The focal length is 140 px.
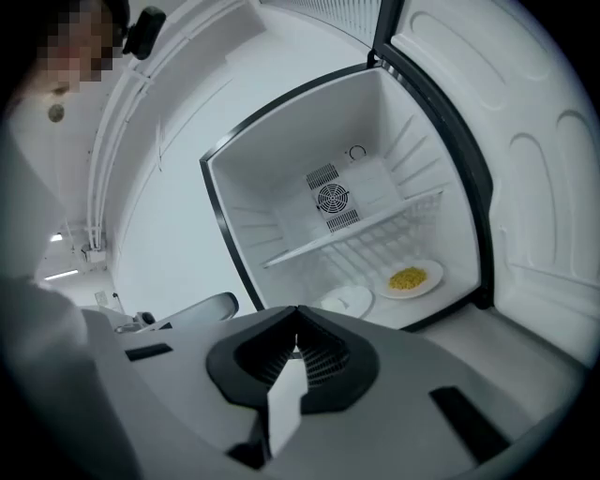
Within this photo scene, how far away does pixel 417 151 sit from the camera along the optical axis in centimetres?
18.8

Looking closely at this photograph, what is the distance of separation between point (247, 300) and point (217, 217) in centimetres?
56.5

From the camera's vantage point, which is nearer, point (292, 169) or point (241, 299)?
point (292, 169)

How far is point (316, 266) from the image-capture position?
419 mm

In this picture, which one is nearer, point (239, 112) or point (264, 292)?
point (264, 292)

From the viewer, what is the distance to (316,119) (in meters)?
0.23

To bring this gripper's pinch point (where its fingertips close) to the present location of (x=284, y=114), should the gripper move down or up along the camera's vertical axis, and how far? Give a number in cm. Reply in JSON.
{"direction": "up", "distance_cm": 27.0}

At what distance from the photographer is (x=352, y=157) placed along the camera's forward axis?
0.35m

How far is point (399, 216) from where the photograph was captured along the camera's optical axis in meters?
0.34

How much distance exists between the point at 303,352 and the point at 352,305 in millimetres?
231

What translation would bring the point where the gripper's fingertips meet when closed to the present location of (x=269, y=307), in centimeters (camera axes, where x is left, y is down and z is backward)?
(4.7, 7.0, -13.0)

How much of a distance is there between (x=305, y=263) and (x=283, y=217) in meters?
0.15

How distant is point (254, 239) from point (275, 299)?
5.02 inches

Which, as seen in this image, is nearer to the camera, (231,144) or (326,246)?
(231,144)

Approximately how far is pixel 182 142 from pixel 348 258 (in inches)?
50.11

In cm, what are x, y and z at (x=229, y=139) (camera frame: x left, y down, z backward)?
(13.1, -18.5, -21.7)

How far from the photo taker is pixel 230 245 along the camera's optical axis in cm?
24.0

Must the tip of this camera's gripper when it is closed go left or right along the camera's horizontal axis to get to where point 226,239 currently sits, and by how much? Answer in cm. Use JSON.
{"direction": "left", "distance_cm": 12.6}

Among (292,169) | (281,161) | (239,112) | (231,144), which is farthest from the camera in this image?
(239,112)

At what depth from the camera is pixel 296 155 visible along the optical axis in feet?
1.07

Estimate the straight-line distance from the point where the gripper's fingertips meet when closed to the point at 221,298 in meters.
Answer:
0.07

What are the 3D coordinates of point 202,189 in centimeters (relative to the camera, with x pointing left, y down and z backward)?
(54.9, -27.4, -68.3)

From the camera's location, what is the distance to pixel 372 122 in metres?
0.25

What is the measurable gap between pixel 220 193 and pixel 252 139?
11.9 cm

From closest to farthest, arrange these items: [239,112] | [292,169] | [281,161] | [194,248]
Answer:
[281,161] < [292,169] < [239,112] < [194,248]

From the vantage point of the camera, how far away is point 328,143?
0.32 metres

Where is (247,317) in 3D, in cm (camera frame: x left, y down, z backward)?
(3.5, 5.2, -8.3)
